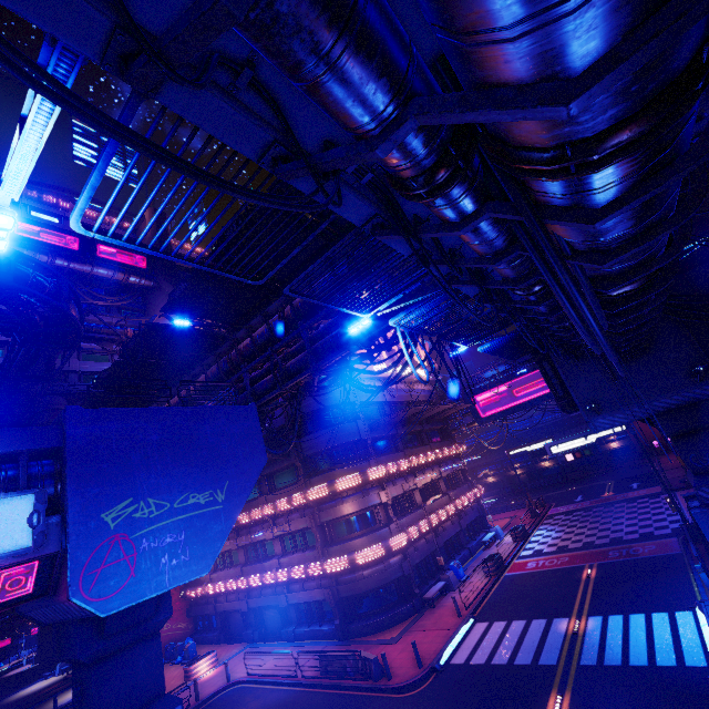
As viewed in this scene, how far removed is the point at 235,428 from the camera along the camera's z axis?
15.6m

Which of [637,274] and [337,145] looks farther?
[637,274]

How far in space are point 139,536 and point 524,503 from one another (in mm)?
49585

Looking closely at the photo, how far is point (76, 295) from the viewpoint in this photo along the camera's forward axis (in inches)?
808

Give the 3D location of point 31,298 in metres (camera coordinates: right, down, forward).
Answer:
(-16.25, -2.82, 17.84)

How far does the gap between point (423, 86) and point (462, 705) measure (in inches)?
760

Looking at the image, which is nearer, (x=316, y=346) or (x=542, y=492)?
(x=316, y=346)

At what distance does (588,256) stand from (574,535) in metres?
31.8

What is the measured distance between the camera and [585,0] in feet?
6.11

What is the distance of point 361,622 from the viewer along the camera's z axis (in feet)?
74.3

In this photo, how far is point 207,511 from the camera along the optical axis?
13.1 metres

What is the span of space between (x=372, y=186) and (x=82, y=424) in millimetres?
12031

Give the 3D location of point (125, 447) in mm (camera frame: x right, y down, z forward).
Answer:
(-7789, 3150, 12070)

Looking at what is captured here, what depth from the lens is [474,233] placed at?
5.13 metres

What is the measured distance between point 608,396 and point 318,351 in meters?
15.6

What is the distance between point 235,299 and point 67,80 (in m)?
15.9

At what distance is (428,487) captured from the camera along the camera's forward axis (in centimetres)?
3234

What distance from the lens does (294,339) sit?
19391 mm

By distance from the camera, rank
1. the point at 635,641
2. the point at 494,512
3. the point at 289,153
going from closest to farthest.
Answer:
the point at 289,153 → the point at 635,641 → the point at 494,512

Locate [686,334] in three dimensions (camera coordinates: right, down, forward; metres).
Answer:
(16.16, -1.00, 17.27)

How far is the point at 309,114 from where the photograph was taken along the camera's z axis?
381 cm

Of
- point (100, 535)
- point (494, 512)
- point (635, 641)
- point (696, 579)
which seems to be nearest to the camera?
point (100, 535)

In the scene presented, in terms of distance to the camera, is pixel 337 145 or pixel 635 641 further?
pixel 635 641
